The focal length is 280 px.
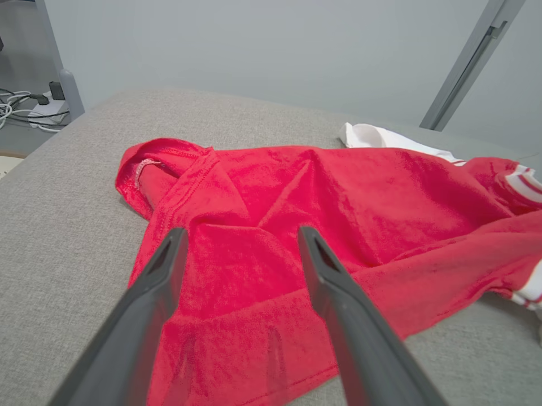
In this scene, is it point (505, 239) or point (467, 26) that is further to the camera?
point (467, 26)

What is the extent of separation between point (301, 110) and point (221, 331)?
0.348m

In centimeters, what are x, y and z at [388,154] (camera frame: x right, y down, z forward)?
(11.0, -4.5, 26.9)

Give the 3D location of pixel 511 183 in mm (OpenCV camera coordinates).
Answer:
(203, -16, 243)

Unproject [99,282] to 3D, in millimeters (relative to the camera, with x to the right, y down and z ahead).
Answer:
(-119, 55, 183)

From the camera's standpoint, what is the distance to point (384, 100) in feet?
2.265

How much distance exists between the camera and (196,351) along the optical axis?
159 millimetres

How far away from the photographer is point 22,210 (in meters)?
0.219

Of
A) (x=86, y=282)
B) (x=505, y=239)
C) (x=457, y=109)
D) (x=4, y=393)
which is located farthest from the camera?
(x=457, y=109)

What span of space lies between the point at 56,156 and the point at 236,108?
0.232m

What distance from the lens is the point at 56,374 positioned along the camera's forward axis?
14.5 cm

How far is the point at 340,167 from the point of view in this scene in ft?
0.844

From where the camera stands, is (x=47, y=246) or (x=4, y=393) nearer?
(x=4, y=393)

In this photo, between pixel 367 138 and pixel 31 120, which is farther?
pixel 31 120

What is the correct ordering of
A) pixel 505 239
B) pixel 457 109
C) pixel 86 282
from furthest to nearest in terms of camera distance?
pixel 457 109, pixel 505 239, pixel 86 282

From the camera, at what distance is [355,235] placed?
0.734ft

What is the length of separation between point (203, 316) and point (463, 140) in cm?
46.1

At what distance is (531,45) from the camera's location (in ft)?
1.937

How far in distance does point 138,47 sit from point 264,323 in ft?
2.375

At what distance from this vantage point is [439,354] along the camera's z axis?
18.7cm

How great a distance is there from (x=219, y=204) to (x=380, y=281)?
126mm

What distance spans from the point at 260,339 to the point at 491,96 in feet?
2.644

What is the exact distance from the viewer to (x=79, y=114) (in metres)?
0.788
